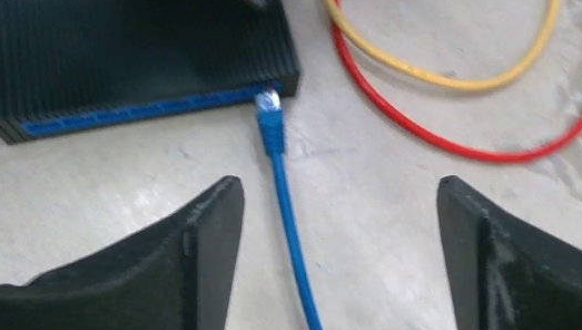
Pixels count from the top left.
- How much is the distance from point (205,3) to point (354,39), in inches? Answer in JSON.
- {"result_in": 3.3}
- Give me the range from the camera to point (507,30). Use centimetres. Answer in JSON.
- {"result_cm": 30.0}
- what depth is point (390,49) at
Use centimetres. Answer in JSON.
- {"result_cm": 28.3}
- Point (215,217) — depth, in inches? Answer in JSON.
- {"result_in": 4.6}
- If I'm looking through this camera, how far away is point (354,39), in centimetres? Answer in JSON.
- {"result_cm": 27.3}
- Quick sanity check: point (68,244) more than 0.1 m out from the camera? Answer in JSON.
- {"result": true}
